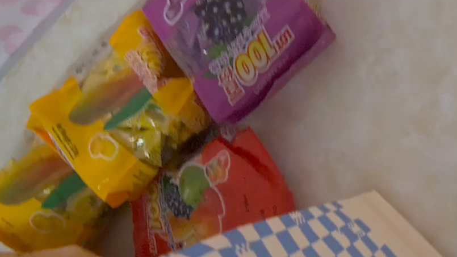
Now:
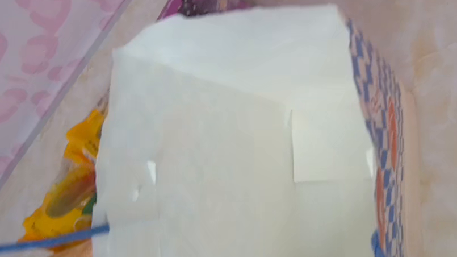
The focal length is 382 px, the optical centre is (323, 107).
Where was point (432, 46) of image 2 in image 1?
out of view
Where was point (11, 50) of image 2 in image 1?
out of view
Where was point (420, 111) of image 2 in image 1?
out of view
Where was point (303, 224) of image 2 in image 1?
out of view
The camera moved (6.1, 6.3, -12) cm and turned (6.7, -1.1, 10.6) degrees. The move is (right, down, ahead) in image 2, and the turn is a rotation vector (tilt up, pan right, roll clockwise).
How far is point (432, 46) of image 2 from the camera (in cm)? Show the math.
Match in image 1: out of view, so can't triangulate
Estimated depth ≈ 44.0 cm
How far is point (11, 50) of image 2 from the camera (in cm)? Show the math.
Match in image 1: out of view, so can't triangulate
Estimated depth ≈ 58.2 cm
